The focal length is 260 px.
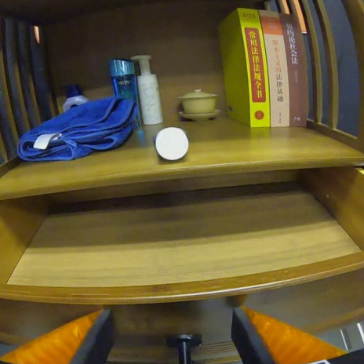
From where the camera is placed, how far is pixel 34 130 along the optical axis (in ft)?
1.348

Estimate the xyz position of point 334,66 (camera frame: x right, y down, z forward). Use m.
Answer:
(0.261, -0.239, 0.344)

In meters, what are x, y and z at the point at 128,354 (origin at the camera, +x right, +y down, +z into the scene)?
(-0.044, 0.163, 0.164)

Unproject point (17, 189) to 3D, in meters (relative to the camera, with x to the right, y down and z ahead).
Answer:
(-0.233, 0.005, 0.313)

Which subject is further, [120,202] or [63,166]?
[120,202]

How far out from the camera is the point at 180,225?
1.365ft

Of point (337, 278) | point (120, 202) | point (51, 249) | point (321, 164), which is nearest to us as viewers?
point (337, 278)

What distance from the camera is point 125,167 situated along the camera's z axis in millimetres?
335

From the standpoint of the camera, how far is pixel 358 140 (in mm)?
327

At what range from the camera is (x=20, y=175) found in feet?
1.197

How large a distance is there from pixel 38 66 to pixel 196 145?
47.8 cm

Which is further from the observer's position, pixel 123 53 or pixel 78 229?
pixel 123 53

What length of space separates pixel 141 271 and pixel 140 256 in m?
0.034

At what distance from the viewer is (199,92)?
0.578 m

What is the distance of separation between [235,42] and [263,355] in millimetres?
581

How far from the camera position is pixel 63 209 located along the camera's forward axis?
1.649 feet

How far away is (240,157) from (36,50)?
1.929 feet

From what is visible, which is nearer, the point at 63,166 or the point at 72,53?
the point at 63,166

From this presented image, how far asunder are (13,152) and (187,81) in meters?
0.453

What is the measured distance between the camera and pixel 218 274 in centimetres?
30.5

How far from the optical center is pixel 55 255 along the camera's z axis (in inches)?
14.21

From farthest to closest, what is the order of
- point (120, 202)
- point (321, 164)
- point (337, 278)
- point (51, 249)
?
1. point (120, 202)
2. point (51, 249)
3. point (321, 164)
4. point (337, 278)

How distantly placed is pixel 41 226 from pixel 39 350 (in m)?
0.422
